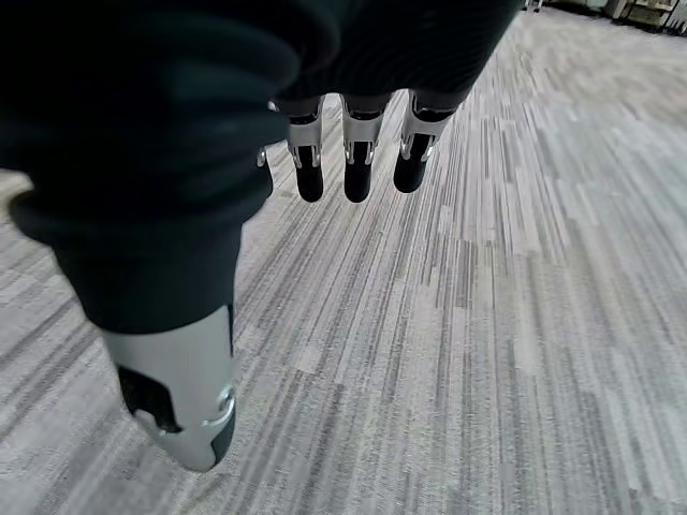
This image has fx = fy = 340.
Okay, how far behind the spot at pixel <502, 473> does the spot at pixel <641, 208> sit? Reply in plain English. 48.0 centimetres.
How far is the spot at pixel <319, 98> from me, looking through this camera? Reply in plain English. Around 10.7 centimetres.
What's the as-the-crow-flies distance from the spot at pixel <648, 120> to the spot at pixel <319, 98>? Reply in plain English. Around 198.3 centimetres.
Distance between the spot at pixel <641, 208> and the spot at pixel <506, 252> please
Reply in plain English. Approximately 50.5 centimetres.
